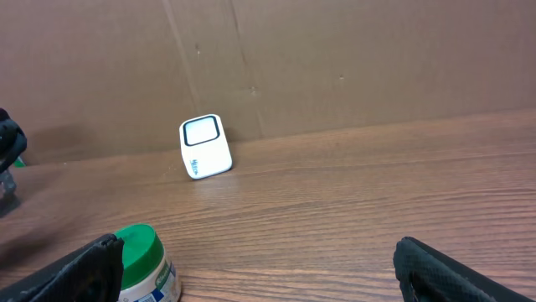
Question: For alignment with the jar, how should the TCP move sideways and vertically in the tool frame?
Answer: The offset is 10.8cm to the left and 14.7cm down.

Question: How far should the end effector advance along its axis to be level with the jar?
Answer: The jar is 10.7cm ahead.

